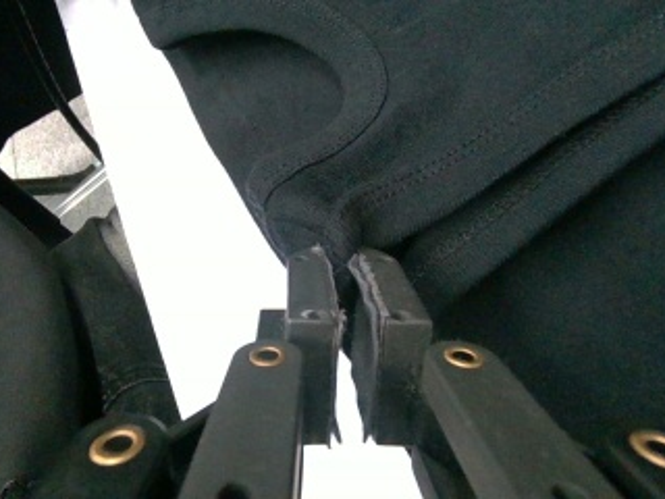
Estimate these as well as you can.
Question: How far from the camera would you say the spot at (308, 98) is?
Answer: Approximately 167 mm.

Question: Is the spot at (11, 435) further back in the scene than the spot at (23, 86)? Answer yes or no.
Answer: No.

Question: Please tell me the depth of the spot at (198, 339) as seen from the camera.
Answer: Approximately 154 mm.

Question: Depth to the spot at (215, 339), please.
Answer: Approximately 151 mm.

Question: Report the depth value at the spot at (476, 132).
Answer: Approximately 114 mm.

